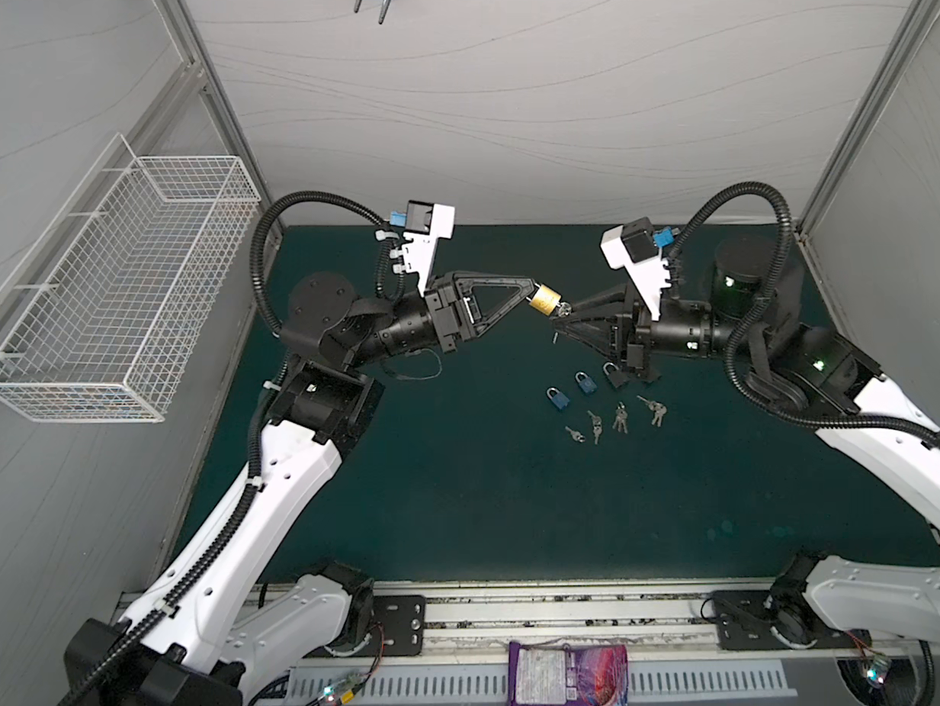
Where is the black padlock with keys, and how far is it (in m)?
(618, 378), 1.000 m
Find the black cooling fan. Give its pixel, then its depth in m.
(887, 685), 0.735 m
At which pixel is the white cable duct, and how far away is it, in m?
(306, 688), 0.709 m
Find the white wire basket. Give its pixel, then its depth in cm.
(97, 322), 68.8 cm
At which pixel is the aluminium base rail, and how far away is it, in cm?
(470, 619), 76.6 cm
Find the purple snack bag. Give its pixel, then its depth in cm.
(551, 690), 68.8 cm
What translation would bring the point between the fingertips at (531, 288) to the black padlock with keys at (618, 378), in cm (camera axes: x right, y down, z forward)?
16.3, 16.9, 43.0
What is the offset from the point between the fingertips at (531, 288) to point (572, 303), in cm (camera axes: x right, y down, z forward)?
4.2, 1.5, 1.0
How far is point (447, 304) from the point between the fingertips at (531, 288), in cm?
9.6
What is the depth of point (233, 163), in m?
0.759
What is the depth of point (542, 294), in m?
0.571
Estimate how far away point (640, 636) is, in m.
0.746
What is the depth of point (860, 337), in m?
1.112
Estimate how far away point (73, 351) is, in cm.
65.8
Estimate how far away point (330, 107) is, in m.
1.034
